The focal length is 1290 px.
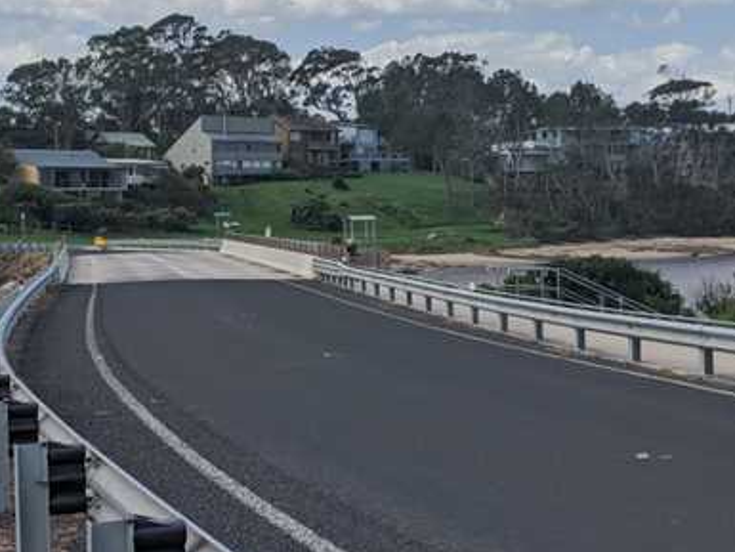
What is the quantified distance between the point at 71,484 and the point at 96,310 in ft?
75.6

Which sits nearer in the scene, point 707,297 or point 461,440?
point 461,440

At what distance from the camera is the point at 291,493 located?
28.2ft

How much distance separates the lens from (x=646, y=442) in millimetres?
10691

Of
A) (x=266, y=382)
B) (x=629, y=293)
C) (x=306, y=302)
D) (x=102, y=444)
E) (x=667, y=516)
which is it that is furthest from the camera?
(x=629, y=293)

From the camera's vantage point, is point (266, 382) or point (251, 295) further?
point (251, 295)

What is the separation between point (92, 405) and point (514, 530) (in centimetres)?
668

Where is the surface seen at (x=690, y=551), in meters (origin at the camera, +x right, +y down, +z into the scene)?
(1.68, 1.45, 7.06)

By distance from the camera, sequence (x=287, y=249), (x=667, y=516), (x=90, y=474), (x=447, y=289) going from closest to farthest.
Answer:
(x=90, y=474)
(x=667, y=516)
(x=447, y=289)
(x=287, y=249)

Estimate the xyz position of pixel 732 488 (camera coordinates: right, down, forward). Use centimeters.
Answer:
(236, 138, 878)

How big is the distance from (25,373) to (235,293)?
1914 cm

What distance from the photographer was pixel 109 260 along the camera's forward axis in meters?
59.9

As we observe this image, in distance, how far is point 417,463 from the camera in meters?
9.73

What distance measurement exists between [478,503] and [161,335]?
14.6m

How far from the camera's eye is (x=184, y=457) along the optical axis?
9.97m

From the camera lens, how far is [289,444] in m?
10.6

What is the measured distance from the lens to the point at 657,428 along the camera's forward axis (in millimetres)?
11425

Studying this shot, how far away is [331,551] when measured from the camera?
701cm

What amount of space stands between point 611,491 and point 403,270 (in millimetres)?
43407

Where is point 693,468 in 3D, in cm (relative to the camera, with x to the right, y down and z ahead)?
(230, 136, 950)

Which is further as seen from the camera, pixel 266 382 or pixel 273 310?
pixel 273 310

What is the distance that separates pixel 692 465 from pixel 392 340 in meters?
11.7

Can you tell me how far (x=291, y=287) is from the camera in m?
38.7
